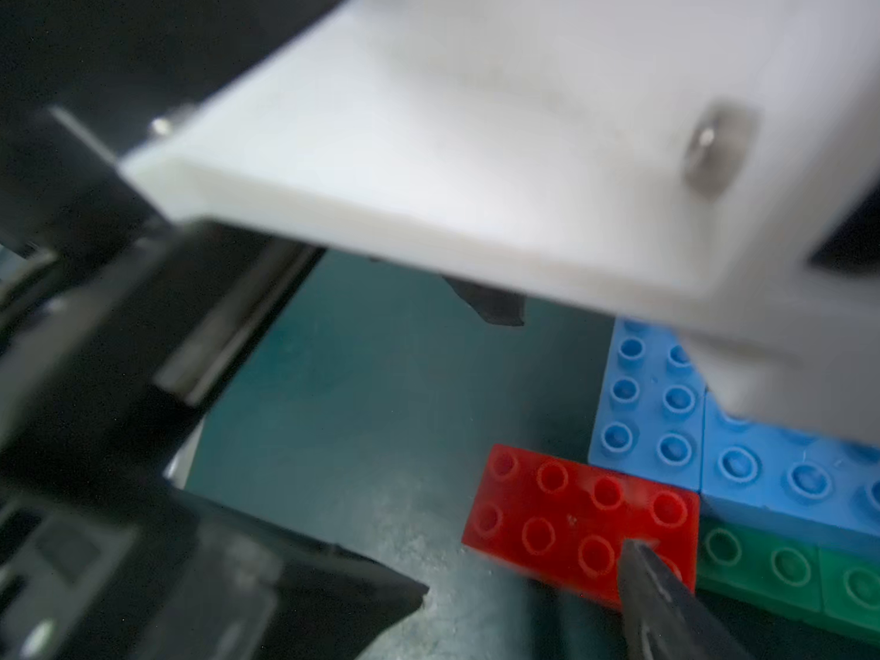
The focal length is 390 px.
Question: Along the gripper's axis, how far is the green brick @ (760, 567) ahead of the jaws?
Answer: 1.7 centimeters

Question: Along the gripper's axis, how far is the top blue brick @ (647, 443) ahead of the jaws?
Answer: 4.5 centimeters

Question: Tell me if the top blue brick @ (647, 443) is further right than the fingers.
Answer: yes

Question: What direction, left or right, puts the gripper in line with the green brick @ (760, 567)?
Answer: right

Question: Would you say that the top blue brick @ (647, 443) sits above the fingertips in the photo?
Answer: yes

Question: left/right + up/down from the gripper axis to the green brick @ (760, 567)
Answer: 8.3 centimeters right, then 2.1 centimeters down

